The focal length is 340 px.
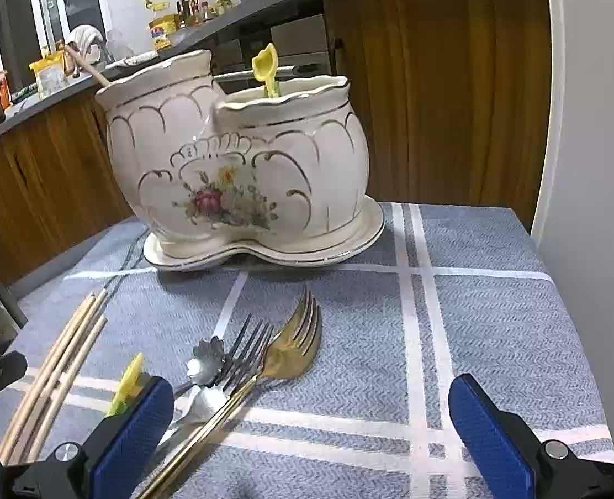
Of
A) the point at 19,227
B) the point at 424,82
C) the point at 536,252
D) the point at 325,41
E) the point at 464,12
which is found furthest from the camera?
the point at 19,227

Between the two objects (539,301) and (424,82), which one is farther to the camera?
(424,82)

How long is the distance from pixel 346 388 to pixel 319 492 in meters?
0.054

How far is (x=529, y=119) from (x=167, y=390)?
40.9 cm

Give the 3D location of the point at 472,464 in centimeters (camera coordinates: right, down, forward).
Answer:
(7.0, 8.7, 10.8)

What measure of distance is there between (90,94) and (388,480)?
5.193ft

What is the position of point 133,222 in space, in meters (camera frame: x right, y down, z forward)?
(-0.198, -0.034, 0.354)

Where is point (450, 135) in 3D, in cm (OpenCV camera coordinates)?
(19.3, -15.9, 41.7)

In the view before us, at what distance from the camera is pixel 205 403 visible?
156 mm

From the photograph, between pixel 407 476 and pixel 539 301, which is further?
pixel 539 301

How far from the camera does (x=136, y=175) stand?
18.9 centimetres

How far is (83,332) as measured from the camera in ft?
0.702

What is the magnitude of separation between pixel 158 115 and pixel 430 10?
1.219 ft

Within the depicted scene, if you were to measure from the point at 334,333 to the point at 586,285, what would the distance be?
0.726 ft

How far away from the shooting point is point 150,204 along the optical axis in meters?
0.201

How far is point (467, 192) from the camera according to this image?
0.434 m

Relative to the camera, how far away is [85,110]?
113.6 centimetres

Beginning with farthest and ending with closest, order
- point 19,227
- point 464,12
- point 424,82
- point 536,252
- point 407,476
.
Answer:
point 19,227
point 424,82
point 464,12
point 536,252
point 407,476

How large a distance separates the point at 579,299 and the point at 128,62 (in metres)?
1.570

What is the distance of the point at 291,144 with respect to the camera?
0.561 ft

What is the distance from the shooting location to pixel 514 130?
32.8 centimetres

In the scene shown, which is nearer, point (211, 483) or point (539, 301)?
point (211, 483)

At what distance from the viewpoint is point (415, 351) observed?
16.5 cm
